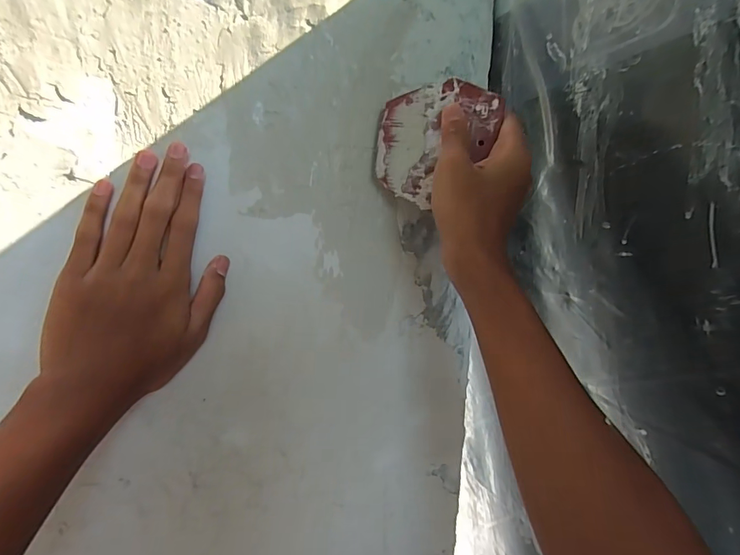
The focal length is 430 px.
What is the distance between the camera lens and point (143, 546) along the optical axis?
0.324 meters

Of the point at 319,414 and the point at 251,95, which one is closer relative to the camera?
the point at 251,95

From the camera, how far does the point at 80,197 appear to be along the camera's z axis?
0.289 meters

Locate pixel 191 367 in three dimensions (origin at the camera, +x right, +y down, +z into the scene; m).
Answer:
(-0.136, 0.069, 0.326)

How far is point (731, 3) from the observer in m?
0.224

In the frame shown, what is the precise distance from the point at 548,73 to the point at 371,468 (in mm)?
366

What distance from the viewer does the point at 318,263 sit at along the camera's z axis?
35.7 cm

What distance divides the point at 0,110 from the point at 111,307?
5.45 inches

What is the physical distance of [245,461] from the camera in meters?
0.347

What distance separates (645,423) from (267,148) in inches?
13.84

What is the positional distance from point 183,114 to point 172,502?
0.957 ft

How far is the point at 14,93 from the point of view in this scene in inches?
10.50

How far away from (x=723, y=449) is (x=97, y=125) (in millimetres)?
457

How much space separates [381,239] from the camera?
1.229 ft

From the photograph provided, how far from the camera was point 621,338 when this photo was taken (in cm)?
32.1

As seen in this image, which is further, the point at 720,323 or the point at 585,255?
the point at 585,255

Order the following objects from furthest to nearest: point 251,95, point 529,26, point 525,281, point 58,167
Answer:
point 525,281 → point 529,26 → point 251,95 → point 58,167

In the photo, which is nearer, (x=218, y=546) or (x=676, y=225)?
(x=676, y=225)

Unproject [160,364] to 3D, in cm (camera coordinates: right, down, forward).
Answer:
(-14.1, 5.9, 28.8)

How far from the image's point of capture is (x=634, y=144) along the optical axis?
283 millimetres

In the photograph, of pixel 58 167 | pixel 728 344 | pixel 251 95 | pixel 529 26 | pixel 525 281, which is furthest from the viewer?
pixel 525 281

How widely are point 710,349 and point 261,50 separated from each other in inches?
14.43

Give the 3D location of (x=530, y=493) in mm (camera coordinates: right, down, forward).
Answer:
(96, 130, 258)
